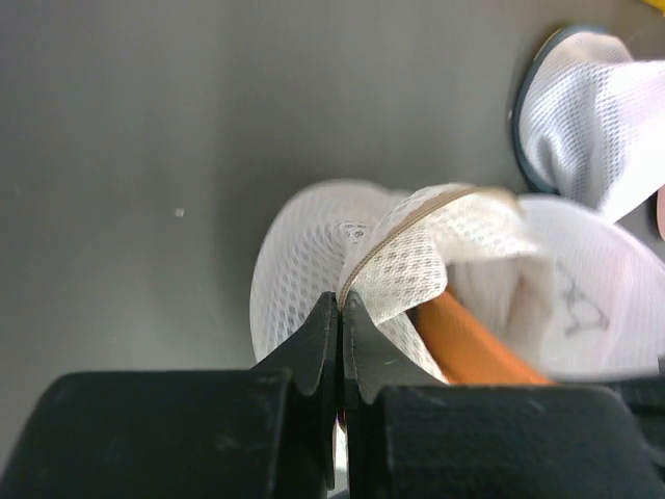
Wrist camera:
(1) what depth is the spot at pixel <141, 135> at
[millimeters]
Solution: 195 mm
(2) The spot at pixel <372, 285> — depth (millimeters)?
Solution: 140 mm
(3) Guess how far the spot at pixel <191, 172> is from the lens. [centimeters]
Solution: 21.0 cm
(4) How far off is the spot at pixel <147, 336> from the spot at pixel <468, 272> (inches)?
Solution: 7.0 in
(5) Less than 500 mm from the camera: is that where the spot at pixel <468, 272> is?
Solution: yes
